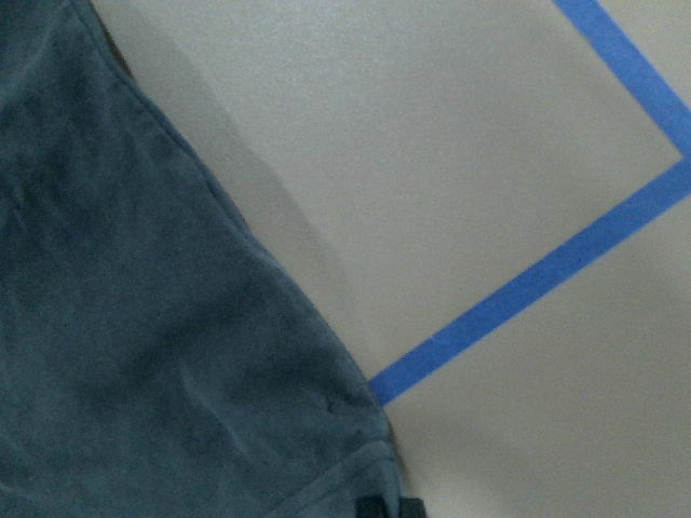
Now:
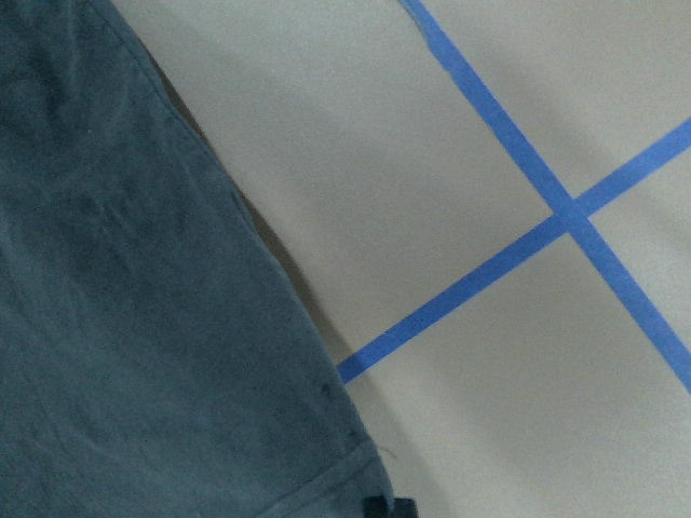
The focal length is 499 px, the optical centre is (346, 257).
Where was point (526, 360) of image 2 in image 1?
[644, 376]
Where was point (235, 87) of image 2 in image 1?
out of view
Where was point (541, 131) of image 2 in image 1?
[659, 41]
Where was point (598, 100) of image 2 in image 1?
out of view
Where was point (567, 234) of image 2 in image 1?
out of view
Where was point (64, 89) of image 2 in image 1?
out of view
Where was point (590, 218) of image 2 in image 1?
out of view
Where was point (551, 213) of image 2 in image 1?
[677, 158]
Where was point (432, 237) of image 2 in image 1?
[500, 198]
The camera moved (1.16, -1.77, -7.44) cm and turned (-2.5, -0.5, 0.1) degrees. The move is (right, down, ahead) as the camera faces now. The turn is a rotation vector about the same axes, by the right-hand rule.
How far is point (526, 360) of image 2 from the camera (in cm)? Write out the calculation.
Match in image 1: (644, 376)
Lens distortion: small
With the camera's turn undone = (644, 376) rotated by (2.5, 0.5, -0.1) degrees = (647, 353)
Disparity in x = 647 - 526 = 121 px
Pixels from centre = 647 - 346 = 301 px
Depth = (focal length * move right - pixels from centre * move ahead) / disparity = (499 * 1.16 - 301 * (-7.44)) / 121 = (578.84 - (-2239.44)) / 121 = 2818.28 / 121 = 23.3 cm
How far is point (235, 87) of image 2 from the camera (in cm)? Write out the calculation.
Match in image 1: out of view, so can't triangulate
Depth ~ 25.5 cm
